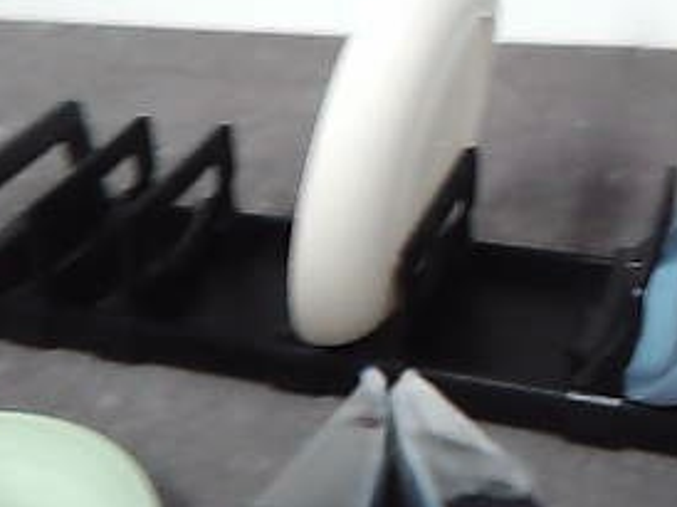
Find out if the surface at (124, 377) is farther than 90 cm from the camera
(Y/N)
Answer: N
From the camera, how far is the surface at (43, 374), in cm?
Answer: About 53.8 cm
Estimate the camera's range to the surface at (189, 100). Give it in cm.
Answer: About 78.5 cm
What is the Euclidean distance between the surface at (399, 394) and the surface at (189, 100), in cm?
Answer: About 67.7 cm
